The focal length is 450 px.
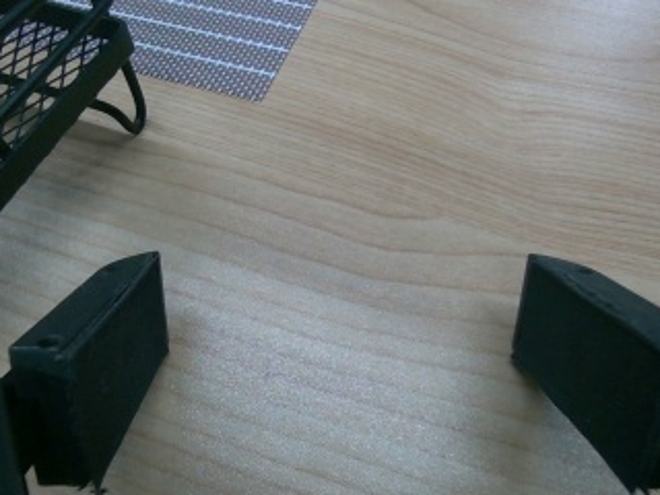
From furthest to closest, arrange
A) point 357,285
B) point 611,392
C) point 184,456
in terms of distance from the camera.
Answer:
point 357,285, point 184,456, point 611,392

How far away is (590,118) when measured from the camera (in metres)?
0.142

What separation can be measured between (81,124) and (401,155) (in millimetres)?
96

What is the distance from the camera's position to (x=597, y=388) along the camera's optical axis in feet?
0.235

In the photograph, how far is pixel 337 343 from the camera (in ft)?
0.339

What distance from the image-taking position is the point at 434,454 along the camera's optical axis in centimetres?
9.4

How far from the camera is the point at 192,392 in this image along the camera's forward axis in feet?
0.315

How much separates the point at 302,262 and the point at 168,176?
0.151ft

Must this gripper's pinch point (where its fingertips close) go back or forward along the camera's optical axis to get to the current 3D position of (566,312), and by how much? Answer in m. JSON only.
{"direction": "back", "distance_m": 0.036}

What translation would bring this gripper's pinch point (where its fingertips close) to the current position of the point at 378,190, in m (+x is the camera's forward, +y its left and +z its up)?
(0.011, -0.011, 0.022)

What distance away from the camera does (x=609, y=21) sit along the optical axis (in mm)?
166

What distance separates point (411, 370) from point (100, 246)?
83 millimetres

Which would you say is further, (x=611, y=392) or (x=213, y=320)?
(x=213, y=320)

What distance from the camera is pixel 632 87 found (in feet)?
0.492

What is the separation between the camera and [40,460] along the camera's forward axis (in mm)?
58

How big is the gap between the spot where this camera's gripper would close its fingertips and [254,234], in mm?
24

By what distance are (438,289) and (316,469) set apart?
50mm

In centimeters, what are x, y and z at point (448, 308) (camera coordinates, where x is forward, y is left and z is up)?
(10.9, -2.8, -1.5)

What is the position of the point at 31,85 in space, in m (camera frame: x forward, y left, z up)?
(0.080, 0.056, 0.030)

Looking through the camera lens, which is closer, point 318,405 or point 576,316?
point 576,316

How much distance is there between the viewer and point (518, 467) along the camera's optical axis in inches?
3.69

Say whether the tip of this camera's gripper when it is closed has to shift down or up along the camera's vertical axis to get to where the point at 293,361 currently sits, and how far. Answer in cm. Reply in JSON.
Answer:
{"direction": "down", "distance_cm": 1.9}

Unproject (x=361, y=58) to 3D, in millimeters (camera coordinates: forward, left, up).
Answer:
(150, -10, 63)

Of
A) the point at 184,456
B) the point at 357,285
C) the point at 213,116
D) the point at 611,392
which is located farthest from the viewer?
the point at 213,116

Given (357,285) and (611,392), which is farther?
(357,285)

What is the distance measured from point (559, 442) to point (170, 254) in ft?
0.321

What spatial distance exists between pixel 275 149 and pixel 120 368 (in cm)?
7.9
